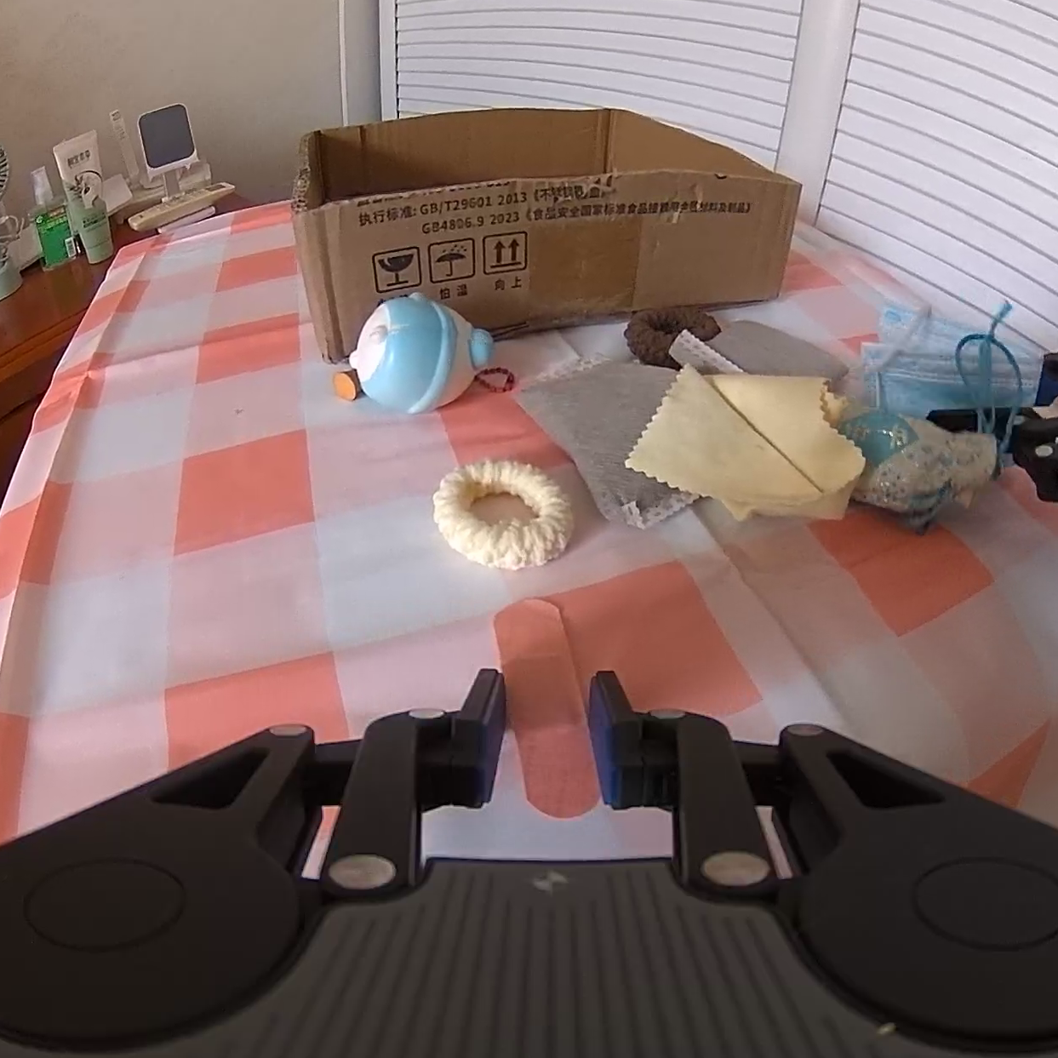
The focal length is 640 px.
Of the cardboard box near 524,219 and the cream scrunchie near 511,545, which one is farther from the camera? The cardboard box.
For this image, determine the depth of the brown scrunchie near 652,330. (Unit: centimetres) Roughly 28.4 centimetres from the viewpoint.
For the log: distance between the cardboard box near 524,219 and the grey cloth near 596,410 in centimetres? They're about 9.9 centimetres apart.
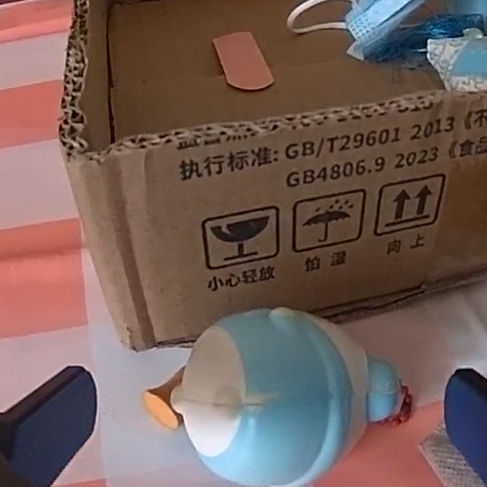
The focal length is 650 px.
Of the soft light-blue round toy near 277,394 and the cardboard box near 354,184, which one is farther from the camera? The cardboard box.
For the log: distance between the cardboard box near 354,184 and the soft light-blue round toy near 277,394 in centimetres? They're about 6.0 centimetres apart.
